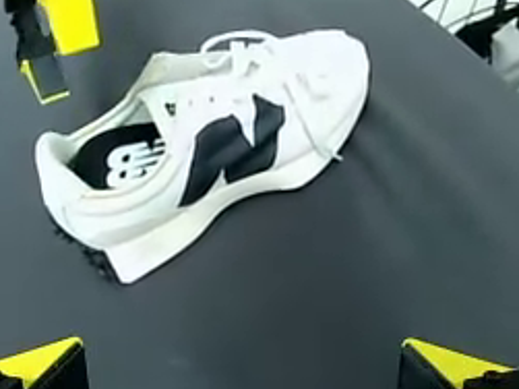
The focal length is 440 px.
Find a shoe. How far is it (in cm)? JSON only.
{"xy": [232, 121], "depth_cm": 29.0}
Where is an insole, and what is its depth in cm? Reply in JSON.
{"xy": [120, 156], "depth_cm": 30.2}
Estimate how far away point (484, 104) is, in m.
0.367
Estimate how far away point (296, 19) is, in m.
0.473
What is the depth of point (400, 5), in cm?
46.7
